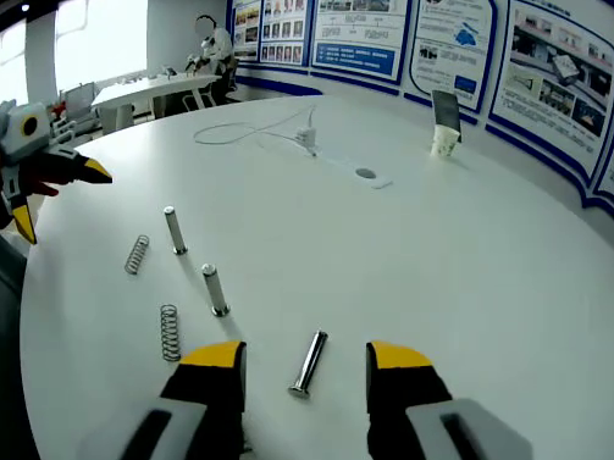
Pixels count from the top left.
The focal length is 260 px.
(1) Which is closer to where the photo was taken from, pixel <259, 144> or pixel <427, 419>? Reply in plain English.
Solution: Pixel <427, 419> is the nearer one.
(2) How far is pixel <267, 439> away from pixel <259, 144>, in millimetres? Reply in plain English.
Solution: 529 millimeters or so.
(3) I'd like to know which is nearer the camera: pixel <267, 439> or pixel <507, 359>. Reply in plain English.
Solution: Pixel <267, 439> is closer to the camera.
(4) what is distance of pixel <214, 347> to the camera
(Unit: millimetres) Reply in plain English.
Solution: 98 millimeters from the camera.
(5) So how far away from us is pixel <283, 77> in this picture, in millimetres? Reply in plain English.
Solution: Roughly 2933 millimeters.
(6) How far away from the viewer does pixel <128, 227> sit, in millimetres? Reply in plain English.
Solution: Close to 290 millimeters.
